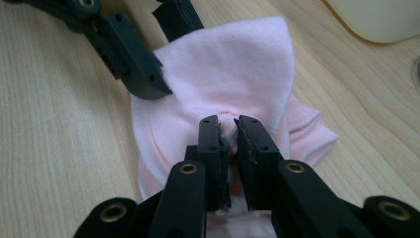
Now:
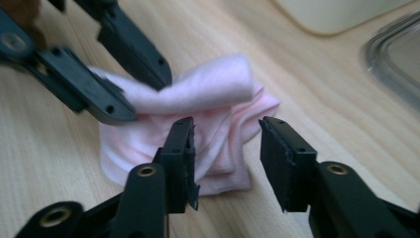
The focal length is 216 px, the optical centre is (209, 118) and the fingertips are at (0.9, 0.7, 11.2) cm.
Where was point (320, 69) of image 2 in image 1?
[369, 79]
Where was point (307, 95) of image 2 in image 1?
[354, 105]
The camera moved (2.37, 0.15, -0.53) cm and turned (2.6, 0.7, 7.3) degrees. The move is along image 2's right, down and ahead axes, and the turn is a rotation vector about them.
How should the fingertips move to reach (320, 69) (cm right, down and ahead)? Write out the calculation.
Same point in image 1: (369, 79)
Lens distortion: small
Without the rotation = (369, 79) rotated by (-2.6, -0.7, -7.3) degrees = (358, 70)
Shift in x = 358 − 320 = 38 px
Pixels from centre = 358 − 209 = 149 px
Depth = (focal length × move right − pixels from centre × move ahead) ÷ shift = (216 × 2.37 − 149 × (-0.53)) ÷ 38 = (511.92 − (-78.97)) ÷ 38 = 590.89 ÷ 38 = 15.5 cm
Right of the camera = (x − centre x) × depth ÷ focal length = (320 − 209) × 15.5 ÷ 216 = 8.0 cm
Down from the camera = (y − centre y) × depth ÷ focal length = (69 − 118) × 15.5 ÷ 216 = -3.5 cm
Offset = (right, down, depth) − fingertips = (8.0, -3.5, 15.5) − (0.9, 0.7, 11.2) = (7.1, -4.2, 4.3) cm
Would closing now pinch that exact spot? no
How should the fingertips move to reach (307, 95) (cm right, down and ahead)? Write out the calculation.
Same point in image 1: (354, 105)
Lens distortion: small
Without the rotation = (354, 105) rotated by (-2.6, -0.7, -7.3) degrees = (348, 97)
Shift in x = 348 − 307 = 41 px
Pixels from centre = 348 − 209 = 139 px
Depth = (focal length × move right − pixels from centre × move ahead) ÷ shift = (216 × 2.37 − 139 × (-0.53)) ÷ 41 = (511.92 − (-73.67)) ÷ 41 = 585.59 ÷ 41 = 14.3 cm
Right of the camera = (x − centre x) × depth ÷ focal length = (307 − 209) × 14.3 ÷ 216 = 6.5 cm
Down from the camera = (y − centre y) × depth ÷ focal length = (95 − 118) × 14.3 ÷ 216 = -1.5 cm
Offset = (right, down, depth) − fingertips = (6.5, -1.5, 14.3) − (0.9, 0.7, 11.2) = (5.6, -2.2, 3.1) cm
Would closing now pinch that exact spot? no
